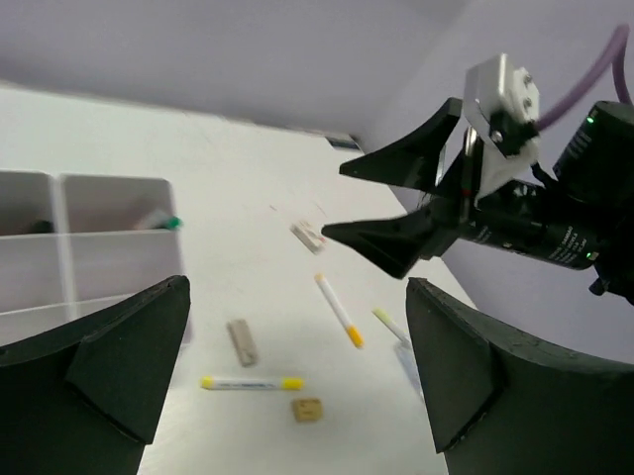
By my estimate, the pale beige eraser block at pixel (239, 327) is 464 mm from the camera.
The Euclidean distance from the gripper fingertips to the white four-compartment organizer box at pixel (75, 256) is 262 mm.
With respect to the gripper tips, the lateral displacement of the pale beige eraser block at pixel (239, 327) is 79 mm to the left.
